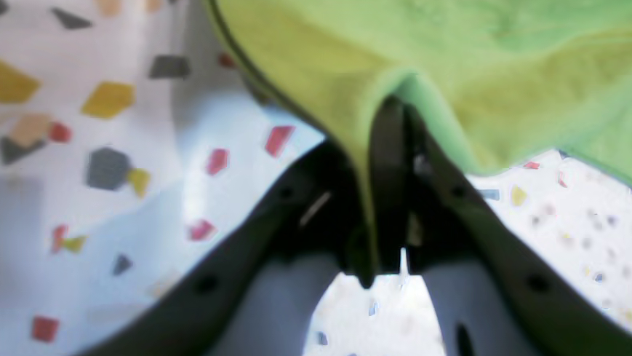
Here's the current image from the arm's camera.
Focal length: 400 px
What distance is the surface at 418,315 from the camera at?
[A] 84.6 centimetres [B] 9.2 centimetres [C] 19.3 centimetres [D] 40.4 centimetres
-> C
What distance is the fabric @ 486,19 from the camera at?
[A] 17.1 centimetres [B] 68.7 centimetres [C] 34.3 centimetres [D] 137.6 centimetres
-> A
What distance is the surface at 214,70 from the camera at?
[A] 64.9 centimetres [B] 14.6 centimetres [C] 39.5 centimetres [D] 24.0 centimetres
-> B
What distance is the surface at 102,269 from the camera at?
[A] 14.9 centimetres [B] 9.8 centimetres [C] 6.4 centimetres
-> A
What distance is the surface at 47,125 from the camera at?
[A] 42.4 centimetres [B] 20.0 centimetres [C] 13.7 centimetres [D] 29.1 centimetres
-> C
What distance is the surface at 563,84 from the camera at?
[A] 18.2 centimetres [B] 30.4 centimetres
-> A
